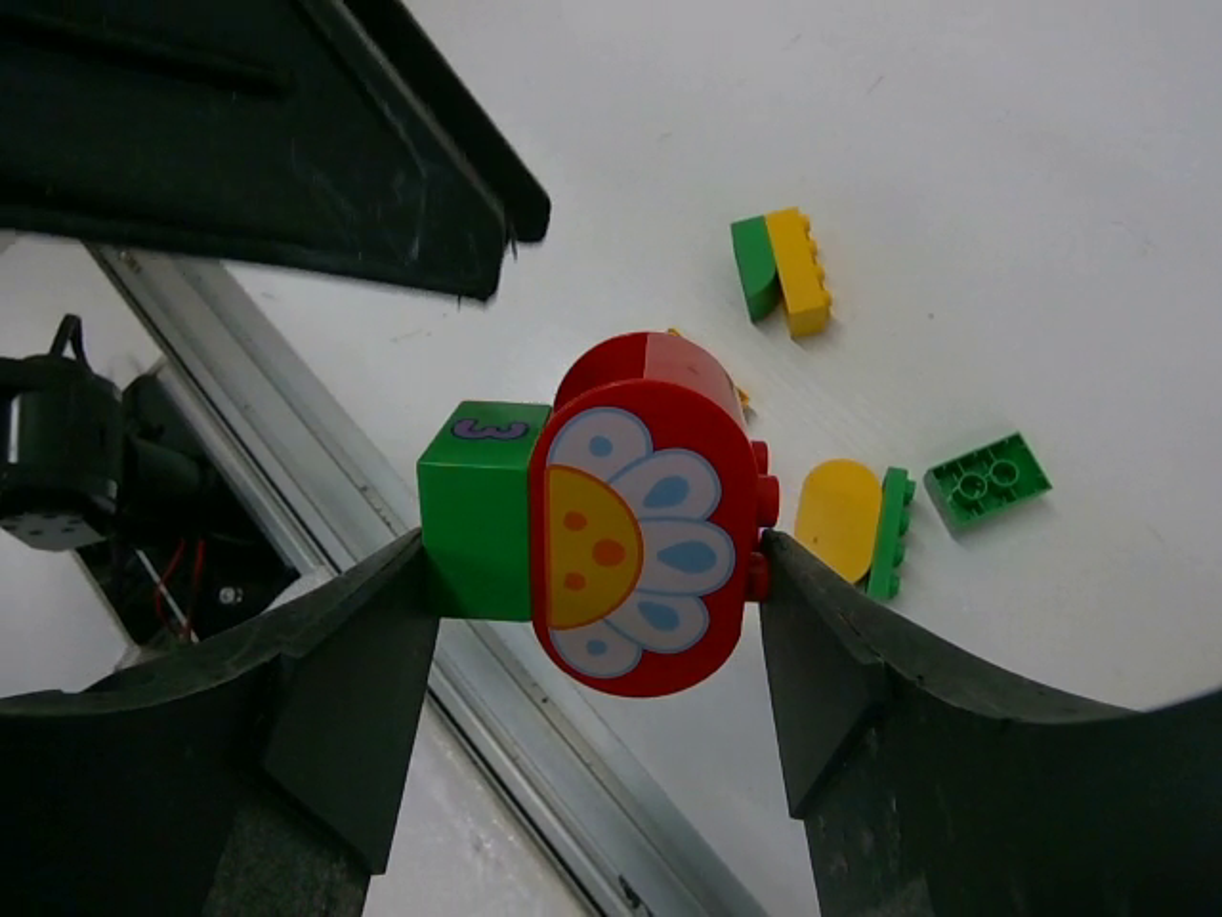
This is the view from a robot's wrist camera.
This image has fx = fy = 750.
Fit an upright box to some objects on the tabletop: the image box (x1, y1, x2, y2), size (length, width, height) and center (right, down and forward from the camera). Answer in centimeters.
1. yellow toy block: [766, 208, 832, 338]; [6.8, 2.4, 3.2]; [10.5, -10.1, 41.5] cm

